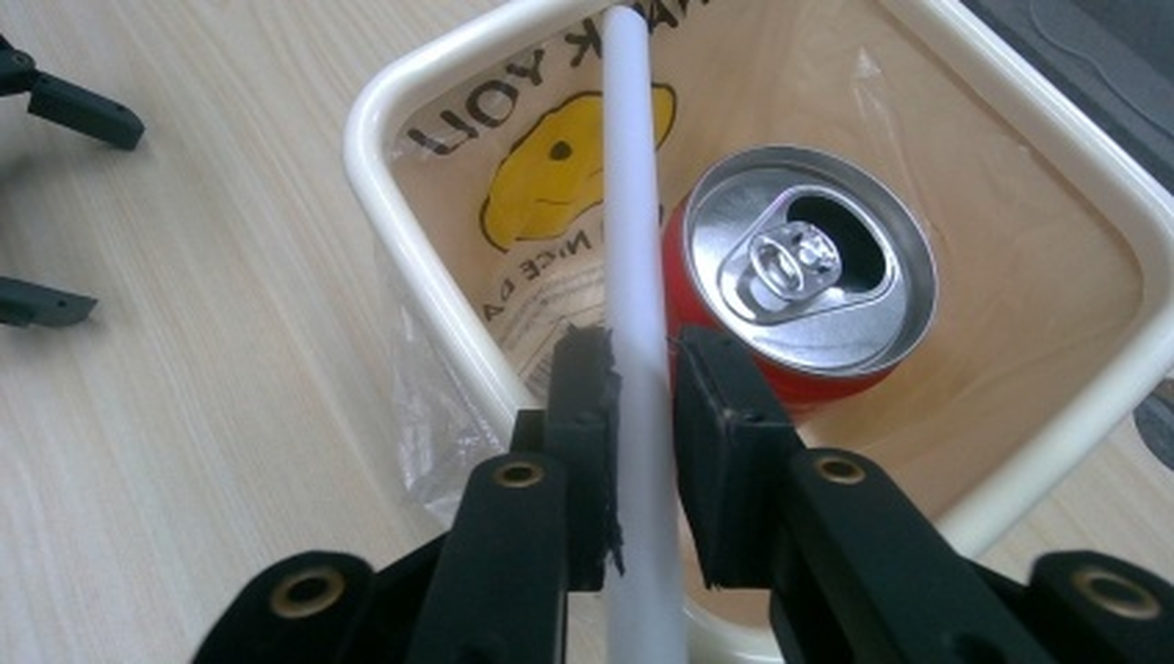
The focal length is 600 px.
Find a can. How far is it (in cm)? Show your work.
Position in the image: (801, 269)
Edges: (688, 200), (912, 348)
Span in pixels = √((912 - 688)² + (348 - 200)²) = 268 px
True span ≈ 5.2 cm
Depth = focal length × true span / span in pixels = 600 × 5.2 / 268 = 11.6 cm
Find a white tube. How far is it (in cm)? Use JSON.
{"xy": [646, 596], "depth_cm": 8.2}
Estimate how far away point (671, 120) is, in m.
0.228
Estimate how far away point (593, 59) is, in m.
0.178
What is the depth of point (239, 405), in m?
0.256
